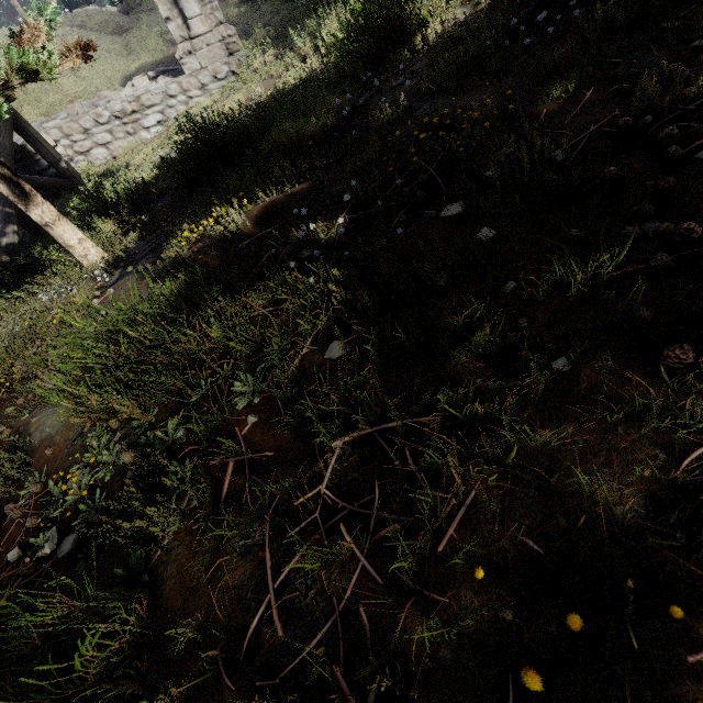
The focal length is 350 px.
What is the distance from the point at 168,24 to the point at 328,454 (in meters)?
17.3

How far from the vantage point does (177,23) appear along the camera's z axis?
1230 cm

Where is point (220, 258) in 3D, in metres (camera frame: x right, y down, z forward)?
(-1.09, -0.77, 2.92)

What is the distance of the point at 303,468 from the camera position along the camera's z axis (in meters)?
1.45

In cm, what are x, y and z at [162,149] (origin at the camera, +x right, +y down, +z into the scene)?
(-542, -577, 1005)

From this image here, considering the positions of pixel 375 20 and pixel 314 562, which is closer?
pixel 314 562

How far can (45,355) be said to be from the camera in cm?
346

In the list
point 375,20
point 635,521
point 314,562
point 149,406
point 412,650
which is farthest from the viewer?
point 375,20

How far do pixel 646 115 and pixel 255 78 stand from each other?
36.7 ft

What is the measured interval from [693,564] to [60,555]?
254cm

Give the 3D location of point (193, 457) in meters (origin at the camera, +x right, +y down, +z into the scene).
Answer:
(-0.83, 0.56, 1.86)

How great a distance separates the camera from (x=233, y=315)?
2330 mm

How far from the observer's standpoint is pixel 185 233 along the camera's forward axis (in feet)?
10.6

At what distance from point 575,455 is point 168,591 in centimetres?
153

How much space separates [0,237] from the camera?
299 inches

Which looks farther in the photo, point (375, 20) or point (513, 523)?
point (375, 20)

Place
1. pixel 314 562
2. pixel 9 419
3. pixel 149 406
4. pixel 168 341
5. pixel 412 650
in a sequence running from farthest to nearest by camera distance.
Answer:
pixel 9 419 → pixel 149 406 → pixel 168 341 → pixel 314 562 → pixel 412 650

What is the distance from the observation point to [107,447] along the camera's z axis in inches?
88.4

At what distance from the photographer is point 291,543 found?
125cm

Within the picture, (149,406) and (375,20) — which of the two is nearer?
(149,406)

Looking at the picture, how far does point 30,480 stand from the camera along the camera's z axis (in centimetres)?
235

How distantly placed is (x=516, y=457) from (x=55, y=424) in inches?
123

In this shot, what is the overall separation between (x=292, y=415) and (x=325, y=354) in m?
0.36
